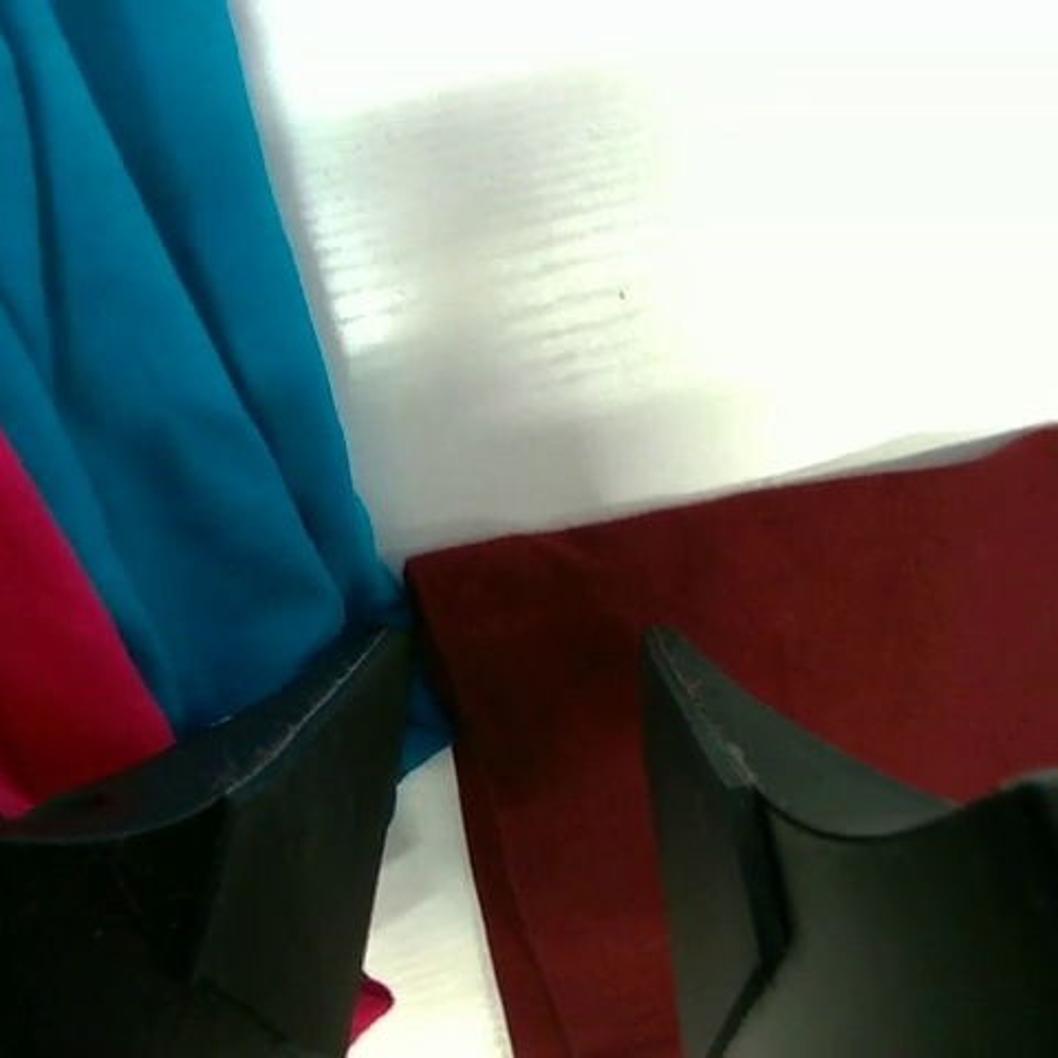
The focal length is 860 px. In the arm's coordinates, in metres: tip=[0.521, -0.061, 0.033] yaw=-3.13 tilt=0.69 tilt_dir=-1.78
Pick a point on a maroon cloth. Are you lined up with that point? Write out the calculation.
Maroon cloth: pixel (1052, 600)
Spot straight below the gripper: (521, 637)
Error right in the image ~ 0.102 m
Error up in the image ~ 0.003 m
Image right, in the arm's axes = (cos(yaw), sin(yaw)) = (cos(-3.13), sin(-3.13)) = (-1.000, -0.012)
Image up, in the arm's axes = (-sin(yaw), cos(yaw)) = (0.012, -1.000)
Move = error right * image right + error up * image up = 0.102 * (-1.000, -0.012) + 0.003 * (0.012, -1.000) = (-0.102, -0.004) m
Target = tip + move = (0.521, -0.061) + (-0.102, -0.004) = (0.419, -0.065) m
Distance to move = sqrt((-0.102)**2 + (-0.004)**2) = 0.102 m
Lined up (within 0.02 m)? 0.102 >= 0.02, so no
